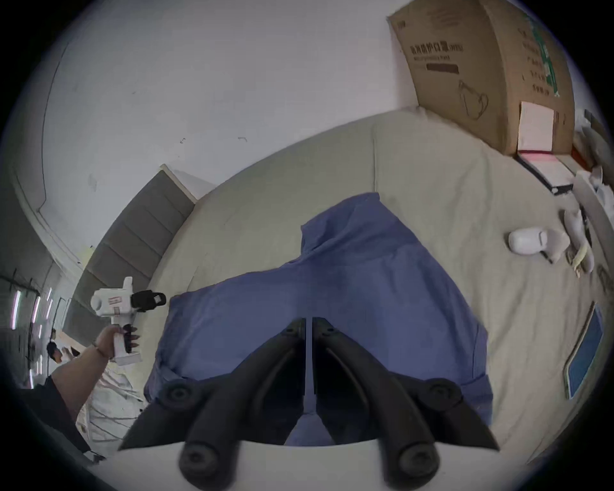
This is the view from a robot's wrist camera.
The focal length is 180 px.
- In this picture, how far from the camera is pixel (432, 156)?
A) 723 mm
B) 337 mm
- B
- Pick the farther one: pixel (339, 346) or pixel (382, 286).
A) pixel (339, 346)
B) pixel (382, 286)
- B
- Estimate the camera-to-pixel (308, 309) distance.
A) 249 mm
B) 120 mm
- A
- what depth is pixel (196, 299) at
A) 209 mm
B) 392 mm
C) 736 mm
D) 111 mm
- B
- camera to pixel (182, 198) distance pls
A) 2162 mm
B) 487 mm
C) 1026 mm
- C
